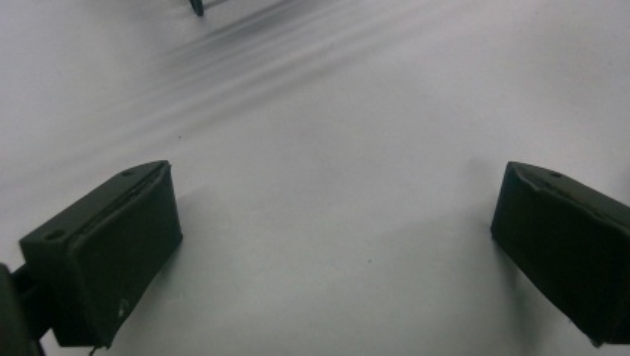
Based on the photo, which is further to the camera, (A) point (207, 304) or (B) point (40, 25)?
(B) point (40, 25)

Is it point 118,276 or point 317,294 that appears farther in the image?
point 317,294

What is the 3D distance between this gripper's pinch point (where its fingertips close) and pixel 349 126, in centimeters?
2.0

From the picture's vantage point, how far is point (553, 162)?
4.29 inches

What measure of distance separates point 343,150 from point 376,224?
27 millimetres

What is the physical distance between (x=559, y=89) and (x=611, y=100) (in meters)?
0.02

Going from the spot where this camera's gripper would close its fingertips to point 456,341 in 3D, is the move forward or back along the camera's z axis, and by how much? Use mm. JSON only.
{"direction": "back", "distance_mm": 23}

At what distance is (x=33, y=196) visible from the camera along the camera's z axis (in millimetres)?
104

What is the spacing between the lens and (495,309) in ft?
0.30

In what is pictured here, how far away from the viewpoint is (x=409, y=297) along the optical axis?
3.65 inches

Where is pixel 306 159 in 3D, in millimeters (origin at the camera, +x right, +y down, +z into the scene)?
(-3, -6, 109)

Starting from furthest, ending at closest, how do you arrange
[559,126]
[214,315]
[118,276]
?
1. [559,126]
2. [214,315]
3. [118,276]

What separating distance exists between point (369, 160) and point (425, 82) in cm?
4.0

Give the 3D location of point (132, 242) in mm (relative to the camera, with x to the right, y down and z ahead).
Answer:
(-38, 14, 67)

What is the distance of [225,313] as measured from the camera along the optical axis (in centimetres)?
9.1

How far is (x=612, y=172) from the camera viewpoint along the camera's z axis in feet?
0.35

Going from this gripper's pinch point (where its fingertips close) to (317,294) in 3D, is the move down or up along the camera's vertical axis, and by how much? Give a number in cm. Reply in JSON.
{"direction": "down", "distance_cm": 3.2}

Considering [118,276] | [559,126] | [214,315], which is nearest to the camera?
[118,276]

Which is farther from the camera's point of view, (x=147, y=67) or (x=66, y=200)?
(x=147, y=67)

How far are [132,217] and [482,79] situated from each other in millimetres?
124

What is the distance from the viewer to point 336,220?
0.332 ft

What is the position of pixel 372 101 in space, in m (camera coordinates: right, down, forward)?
(0.021, -0.028, 0.118)

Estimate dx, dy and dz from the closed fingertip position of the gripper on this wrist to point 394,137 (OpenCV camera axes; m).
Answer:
(0.018, -0.016, 0.001)

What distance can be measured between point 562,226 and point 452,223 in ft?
0.13

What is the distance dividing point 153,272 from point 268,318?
1.33 inches

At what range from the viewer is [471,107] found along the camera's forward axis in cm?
11.7

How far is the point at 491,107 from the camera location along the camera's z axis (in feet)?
0.38
